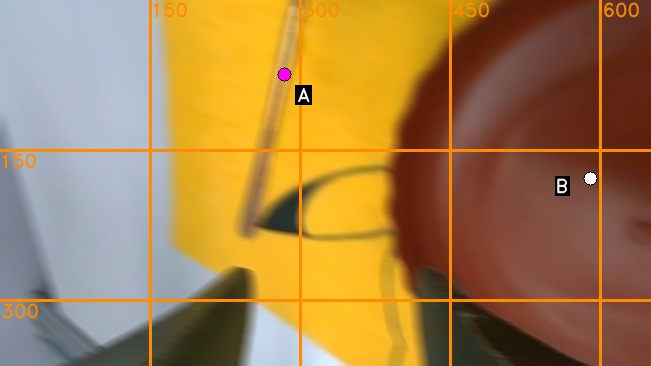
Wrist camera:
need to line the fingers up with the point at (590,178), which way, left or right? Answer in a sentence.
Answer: That's right.
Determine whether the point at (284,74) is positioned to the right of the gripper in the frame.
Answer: no
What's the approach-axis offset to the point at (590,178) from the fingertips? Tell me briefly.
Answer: About 3.3 cm along the axis.
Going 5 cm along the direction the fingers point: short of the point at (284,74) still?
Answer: yes
